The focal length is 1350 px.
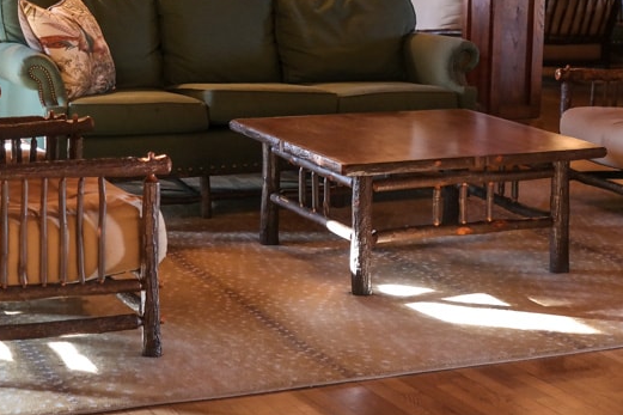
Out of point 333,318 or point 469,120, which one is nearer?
point 333,318

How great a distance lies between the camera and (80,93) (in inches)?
213

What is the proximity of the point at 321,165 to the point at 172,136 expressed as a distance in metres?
1.11

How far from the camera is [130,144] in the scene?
210 inches

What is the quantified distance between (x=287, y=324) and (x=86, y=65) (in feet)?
6.02

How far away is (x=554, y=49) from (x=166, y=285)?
5.88m

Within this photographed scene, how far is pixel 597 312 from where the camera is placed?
4227 mm

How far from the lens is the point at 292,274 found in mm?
4666

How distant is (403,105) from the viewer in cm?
580

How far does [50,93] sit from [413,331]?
76.2 inches

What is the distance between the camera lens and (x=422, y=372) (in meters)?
3.66

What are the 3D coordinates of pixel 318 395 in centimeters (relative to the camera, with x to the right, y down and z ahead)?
(2, 48, 350)

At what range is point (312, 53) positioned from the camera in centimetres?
615

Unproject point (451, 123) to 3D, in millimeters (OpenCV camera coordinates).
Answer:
(529, -316, 5091)

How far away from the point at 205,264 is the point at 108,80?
1139 mm

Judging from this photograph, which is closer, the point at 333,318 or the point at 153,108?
the point at 333,318

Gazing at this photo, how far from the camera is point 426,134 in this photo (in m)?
4.83

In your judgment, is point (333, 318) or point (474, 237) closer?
point (333, 318)

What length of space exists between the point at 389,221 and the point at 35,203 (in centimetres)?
198

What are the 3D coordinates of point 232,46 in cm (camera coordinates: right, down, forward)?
(-35, -72, 604)

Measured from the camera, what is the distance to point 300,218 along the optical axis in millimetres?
5609
